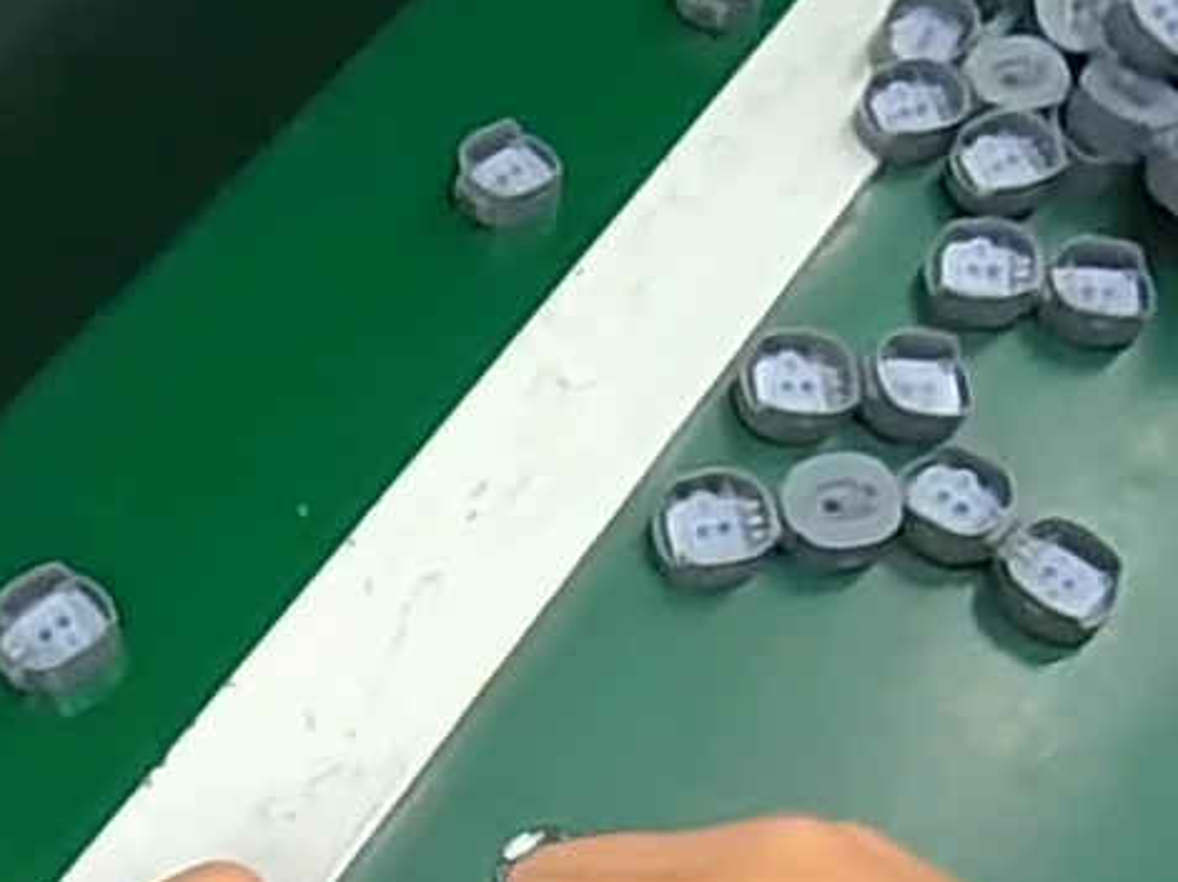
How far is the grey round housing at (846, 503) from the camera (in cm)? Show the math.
Endpoints: (778, 509), (903, 509)
Physical span ≈ 3.0 cm
Apparent span = 903 − 778 = 125 px
Focal length ≈ 1740 px
Depth = focal length × physical span ÷ apparent span = 1740 × 3.0 ÷ 125 = 41.8 cm
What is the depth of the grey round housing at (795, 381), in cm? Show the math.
Endpoints: (731, 388), (860, 388)
Physical span ≈ 3.3 cm
Apparent span = 860 − 731 = 129 px
Depth = focal length × physical span ÷ apparent span = 1740 × 3.3 ÷ 129 = 44.5 cm
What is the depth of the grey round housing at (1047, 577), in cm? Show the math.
Endpoints: (1054, 516), (1054, 654)
Physical span ≈ 3.3 cm
Apparent span = 654 − 516 = 138 px
Depth = focal length × physical span ÷ apparent span = 1740 × 3.3 ÷ 138 = 41.6 cm
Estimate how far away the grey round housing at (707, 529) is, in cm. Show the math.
Endpoints: (649, 529), (780, 529)
Physical span ≈ 3.2 cm
Apparent span = 780 − 649 = 131 px
Depth = focal length × physical span ÷ apparent span = 1740 × 3.2 ÷ 131 = 42.5 cm
